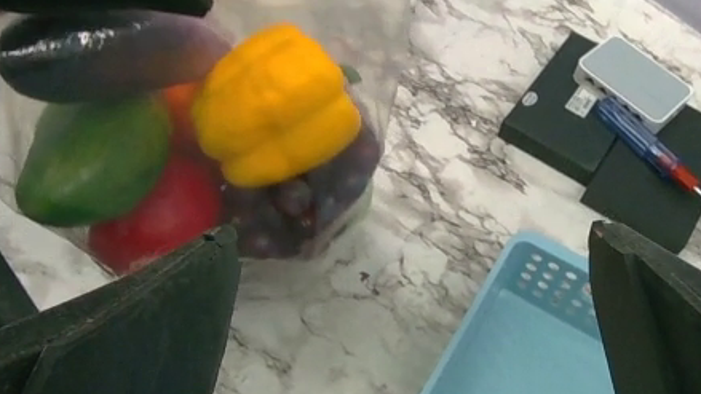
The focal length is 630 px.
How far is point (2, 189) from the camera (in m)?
0.535
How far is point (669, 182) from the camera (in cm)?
58.5
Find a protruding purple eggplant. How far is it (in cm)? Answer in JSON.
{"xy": [101, 56], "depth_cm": 25.8}
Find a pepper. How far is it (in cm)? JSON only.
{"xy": [273, 112], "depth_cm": 31.4}
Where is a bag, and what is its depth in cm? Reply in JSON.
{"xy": [133, 130], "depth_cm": 29.0}
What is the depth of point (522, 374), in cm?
49.3
